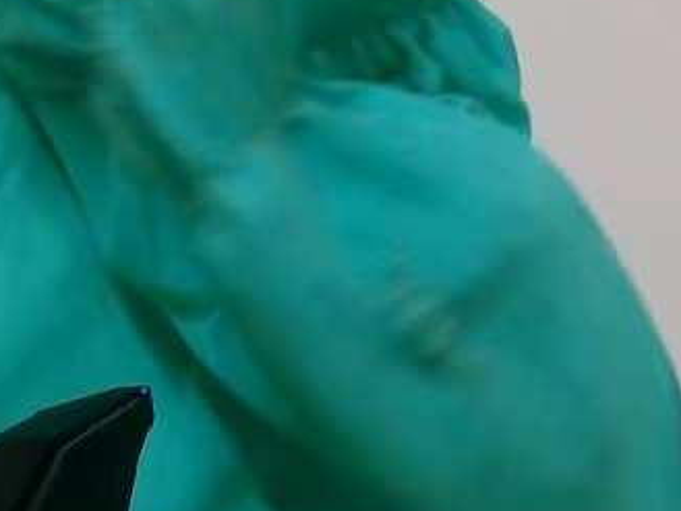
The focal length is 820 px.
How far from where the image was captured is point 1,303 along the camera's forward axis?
17.4cm

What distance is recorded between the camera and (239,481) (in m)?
0.15

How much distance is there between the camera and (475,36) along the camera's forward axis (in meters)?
0.22

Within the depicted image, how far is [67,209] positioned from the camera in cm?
17.4

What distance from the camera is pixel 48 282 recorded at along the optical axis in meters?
0.17

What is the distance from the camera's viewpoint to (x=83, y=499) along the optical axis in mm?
79

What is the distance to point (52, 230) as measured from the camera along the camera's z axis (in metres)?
0.17

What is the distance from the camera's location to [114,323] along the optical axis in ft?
0.54

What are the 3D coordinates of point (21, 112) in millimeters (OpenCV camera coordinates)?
(-70, -31, 183)

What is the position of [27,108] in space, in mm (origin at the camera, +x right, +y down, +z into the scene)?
(-68, -32, 181)

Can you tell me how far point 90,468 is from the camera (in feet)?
0.27
